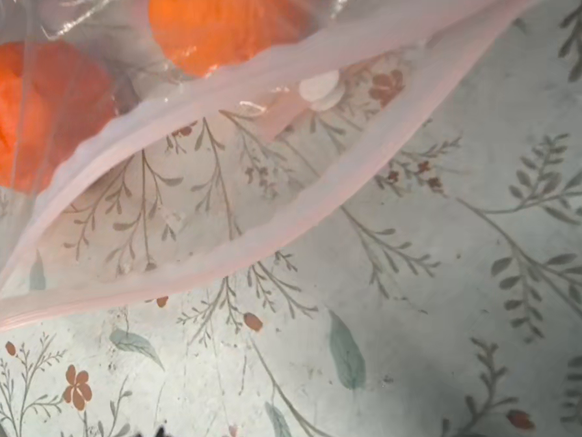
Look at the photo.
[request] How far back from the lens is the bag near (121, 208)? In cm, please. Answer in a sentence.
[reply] The distance from the camera to the bag near (121, 208) is 20.4cm.
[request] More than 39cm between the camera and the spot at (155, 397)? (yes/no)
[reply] no
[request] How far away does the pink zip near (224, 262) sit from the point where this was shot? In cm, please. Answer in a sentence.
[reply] The pink zip near (224, 262) has a depth from the camera of 18.9cm.
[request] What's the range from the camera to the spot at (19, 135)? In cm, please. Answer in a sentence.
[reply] The picture puts the spot at (19, 135) at a depth of 16.3cm.
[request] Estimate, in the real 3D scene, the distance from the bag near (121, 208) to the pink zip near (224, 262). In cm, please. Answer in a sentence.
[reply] The real-world distance between the bag near (121, 208) and the pink zip near (224, 262) is approximately 6.0cm.
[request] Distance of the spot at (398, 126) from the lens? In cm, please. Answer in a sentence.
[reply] The camera sees the spot at (398, 126) at a depth of 18.4cm.
